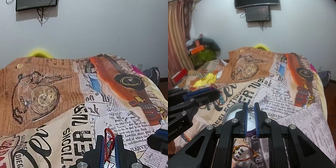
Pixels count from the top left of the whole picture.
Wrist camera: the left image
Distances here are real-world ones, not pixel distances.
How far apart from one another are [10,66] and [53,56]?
838mm

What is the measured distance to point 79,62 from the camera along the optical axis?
2.744 ft

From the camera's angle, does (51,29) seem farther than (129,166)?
Yes

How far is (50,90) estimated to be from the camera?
1.850 ft

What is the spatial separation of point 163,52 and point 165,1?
0.749 metres

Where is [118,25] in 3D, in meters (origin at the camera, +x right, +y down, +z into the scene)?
(0.346, -0.653, 1.395)

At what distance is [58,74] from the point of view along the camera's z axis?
2.007 ft

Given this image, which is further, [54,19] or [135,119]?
[54,19]

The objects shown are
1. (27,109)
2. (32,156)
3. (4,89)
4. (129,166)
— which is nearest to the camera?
(129,166)

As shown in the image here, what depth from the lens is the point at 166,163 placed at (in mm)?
201

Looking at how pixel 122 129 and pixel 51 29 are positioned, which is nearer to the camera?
pixel 122 129

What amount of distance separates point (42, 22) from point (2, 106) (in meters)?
0.984

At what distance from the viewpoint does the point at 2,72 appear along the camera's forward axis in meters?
0.571

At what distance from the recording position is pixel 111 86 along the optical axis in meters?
0.635

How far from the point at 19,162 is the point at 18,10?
4.226ft

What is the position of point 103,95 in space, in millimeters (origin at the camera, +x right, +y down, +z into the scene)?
(70, 41, 472)

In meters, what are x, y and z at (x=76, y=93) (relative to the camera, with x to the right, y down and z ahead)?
(-0.030, 0.034, 0.508)

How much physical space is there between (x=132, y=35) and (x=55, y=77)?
1228 millimetres

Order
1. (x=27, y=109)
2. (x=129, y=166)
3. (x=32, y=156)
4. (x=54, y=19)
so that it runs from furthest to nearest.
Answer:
(x=54, y=19) > (x=27, y=109) > (x=32, y=156) > (x=129, y=166)

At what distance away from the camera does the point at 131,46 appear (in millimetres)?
1542

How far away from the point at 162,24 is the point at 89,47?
1.017m

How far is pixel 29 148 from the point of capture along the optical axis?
26.0 centimetres

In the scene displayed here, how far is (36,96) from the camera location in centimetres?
53.5
